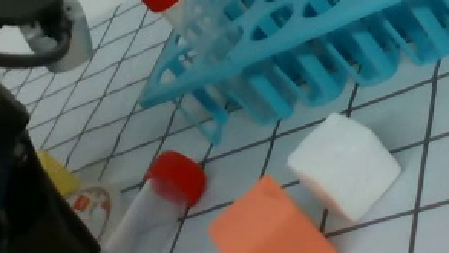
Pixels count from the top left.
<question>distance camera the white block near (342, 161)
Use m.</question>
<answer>about 0.397 m</answer>
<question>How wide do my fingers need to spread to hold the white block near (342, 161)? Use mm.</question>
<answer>about 41 mm</answer>
